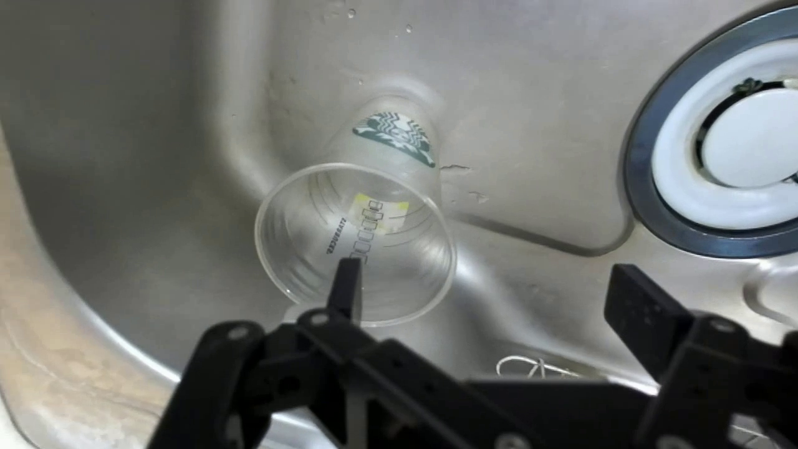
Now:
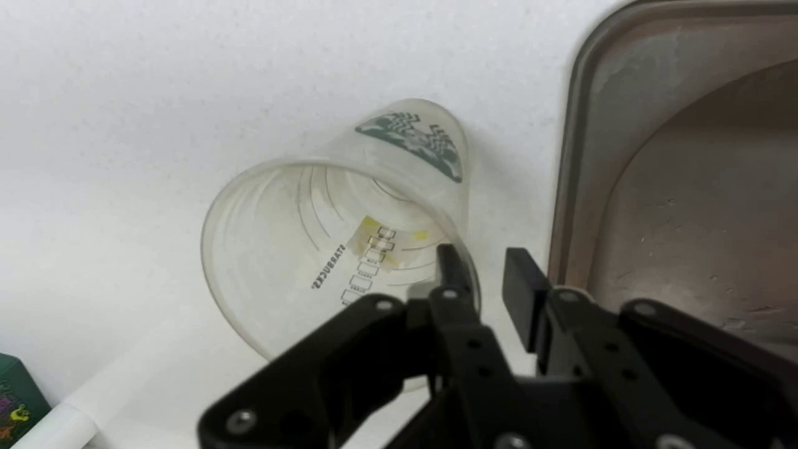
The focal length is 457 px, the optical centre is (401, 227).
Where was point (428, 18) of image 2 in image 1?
out of view
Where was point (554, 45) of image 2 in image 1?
out of view
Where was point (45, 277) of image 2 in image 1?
out of view
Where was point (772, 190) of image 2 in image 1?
out of view
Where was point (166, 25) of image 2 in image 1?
out of view
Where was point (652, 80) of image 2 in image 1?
out of view
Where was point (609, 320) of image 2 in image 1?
on the gripper
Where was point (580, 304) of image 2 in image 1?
on the gripper
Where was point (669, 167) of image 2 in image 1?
out of view
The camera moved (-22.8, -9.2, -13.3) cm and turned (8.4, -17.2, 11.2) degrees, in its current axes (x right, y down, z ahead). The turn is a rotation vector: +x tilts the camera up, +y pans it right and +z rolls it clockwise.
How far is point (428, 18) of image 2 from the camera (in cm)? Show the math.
Match in image 1: out of view, so can't triangulate
Depth by eye ≈ 23.6 cm
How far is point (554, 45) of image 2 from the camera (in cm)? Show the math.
Match in image 1: out of view, so can't triangulate
Depth by eye ≈ 22.4 cm
